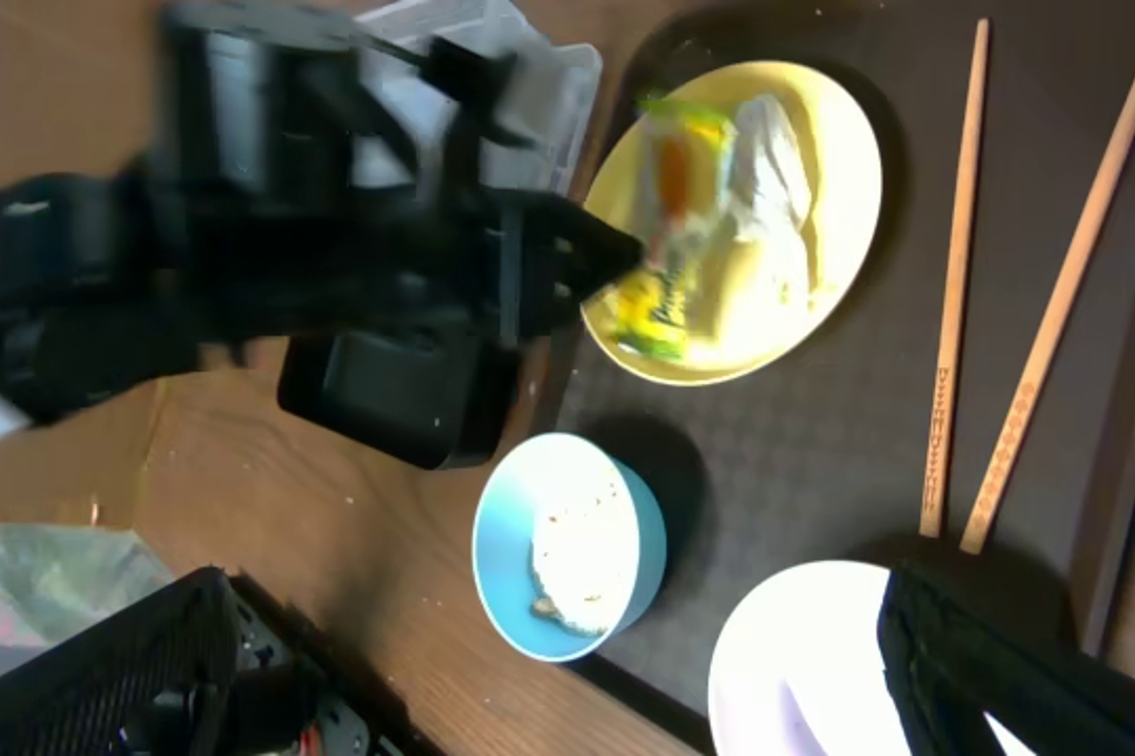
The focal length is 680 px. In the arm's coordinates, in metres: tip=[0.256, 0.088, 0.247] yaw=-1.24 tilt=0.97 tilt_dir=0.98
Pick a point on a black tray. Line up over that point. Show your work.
Black tray: pixel (776, 454)
Going straight down, the gripper lands at: (960, 595)
Gap right in the image ≈ -0.071 m
Gap up in the image ≈ 0.067 m
Image right, in the arm's axes = (cos(yaw), sin(yaw)) = (cos(-1.24), sin(-1.24)) = (0.325, -0.946)
Image up, in the arm's axes = (-sin(yaw), cos(yaw)) = (0.946, 0.325)
Move = gap right · image right + gap up · image up = -0.071 · (0.325, -0.946) + 0.067 · (0.946, 0.325) = (0.040, 0.089) m
Target = tip + move = (0.256, 0.088) + (0.040, 0.089) = (0.296, 0.177) m
Length of the move = √(0.040² + 0.089²) = 0.098 m
Lined up before the move (within 0.02 m)? 0.098 ≥ 0.02, so no
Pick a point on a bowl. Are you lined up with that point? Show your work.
Bowl: pixel (558, 463)
Going straight down, the gripper lands at: (960, 595)
Gap right in the image ≈ -0.193 m
Gap up in the image ≈ 0.073 m
Image right, in the arm's axes = (cos(yaw), sin(yaw)) = (cos(-1.24), sin(-1.24)) = (0.325, -0.946)
Image up, in the arm's axes = (-sin(yaw), cos(yaw)) = (0.946, 0.325)
Move = gap right · image right + gap up · image up = -0.193 · (0.325, -0.946) + 0.073 · (0.946, 0.325) = (0.006, 0.206) m
Target = tip + move = (0.256, 0.088) + (0.006, 0.206) = (0.262, 0.294) m
Length of the move = √(0.006² + 0.206²) = 0.206 m
Lined up (within 0.02 m)? 0.206 ≥ 0.02, so no
